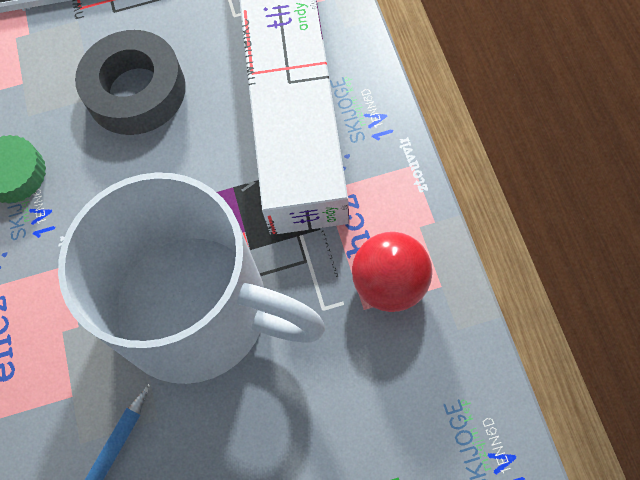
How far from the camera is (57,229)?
411mm

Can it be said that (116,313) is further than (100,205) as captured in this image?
Yes

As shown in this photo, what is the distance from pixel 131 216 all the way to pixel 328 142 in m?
0.106

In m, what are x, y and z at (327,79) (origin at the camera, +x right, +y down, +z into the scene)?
(0.004, -0.086, 0.397)

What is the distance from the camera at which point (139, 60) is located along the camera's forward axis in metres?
0.440

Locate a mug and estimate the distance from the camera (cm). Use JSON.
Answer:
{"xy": [171, 279], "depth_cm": 39.2}

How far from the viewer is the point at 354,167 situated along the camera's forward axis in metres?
0.414

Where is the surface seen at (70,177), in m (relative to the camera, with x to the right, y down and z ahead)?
(-0.142, -0.036, 0.423)

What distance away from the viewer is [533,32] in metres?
1.039

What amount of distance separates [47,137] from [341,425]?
238mm

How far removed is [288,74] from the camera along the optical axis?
0.400m

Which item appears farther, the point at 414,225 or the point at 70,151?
the point at 70,151

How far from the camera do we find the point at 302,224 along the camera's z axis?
1.291 ft

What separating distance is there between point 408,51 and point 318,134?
46.72 inches

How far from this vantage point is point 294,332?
35.2 centimetres

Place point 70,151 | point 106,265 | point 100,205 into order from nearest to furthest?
point 100,205, point 106,265, point 70,151

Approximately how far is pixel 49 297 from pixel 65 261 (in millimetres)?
86

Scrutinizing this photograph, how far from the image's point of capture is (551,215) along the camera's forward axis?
46.18 inches
